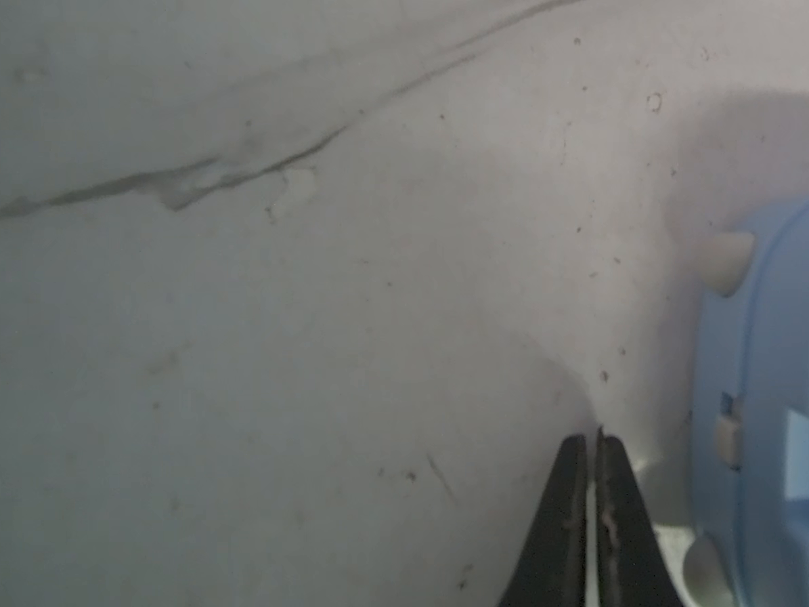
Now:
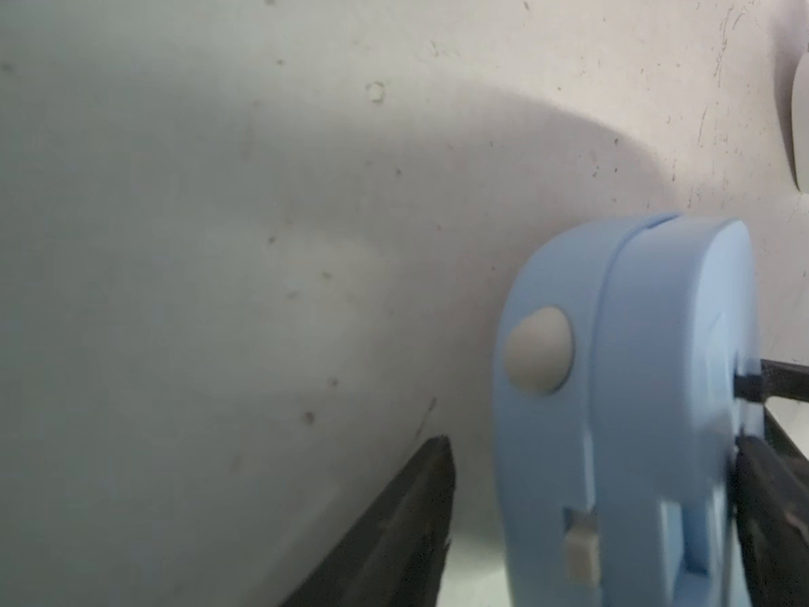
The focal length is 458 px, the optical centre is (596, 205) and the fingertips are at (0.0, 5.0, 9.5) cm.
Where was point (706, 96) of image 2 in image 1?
out of view
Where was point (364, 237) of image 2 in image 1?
[646, 230]
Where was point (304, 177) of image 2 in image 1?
[601, 179]
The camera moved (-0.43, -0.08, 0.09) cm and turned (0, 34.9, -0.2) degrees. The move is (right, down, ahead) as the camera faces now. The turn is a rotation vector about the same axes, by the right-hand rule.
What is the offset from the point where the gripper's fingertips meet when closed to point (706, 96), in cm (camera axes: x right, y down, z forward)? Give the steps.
Same point in image 1: out of view, so can't triangulate
Depth ≈ 20.6 cm
Right of the camera ≈ 5.0 cm
Down from the camera ≈ -4.6 cm
From the fingertips = (right, down, depth) - fingertips = (5.0, -4.6, 20.6) - (0.0, 5.0, 9.5) = (5.0, -9.6, 11.1) cm
Between the fingers? no
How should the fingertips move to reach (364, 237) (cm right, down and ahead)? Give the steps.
Same point in image 1: (646, 230)
Lens distortion: small
With the camera's turn undone = (646, 230) rotated by (0, -34.9, 0.2) degrees = (345, 233)
Disparity in x = 345 - 364 = -19 px
Pixels from centre = 345 - 596 = -251 px
Depth = (focal length × move right - pixels from centre × move ahead) / disparity = (458 × (-0.43) - (-251) × 0.09) / (-19) = (-196.94 - (-22.59)) / (-19) = -174.35 / (-19) = 9.2 cm
Right of the camera = (x - centre x) × depth / focal length = (364 - 596) × 9.2 / 458 = -4.7 cm
Down from the camera = (y - centre y) × depth / focal length = (237 - 205) × 9.2 / 458 = 0.6 cm
From the fingertips = (right, down, depth) - fingertips = (-4.7, 0.6, 9.2) - (0.0, 5.0, 9.5) = (-4.7, -4.4, -0.3) cm
Between the fingers? no
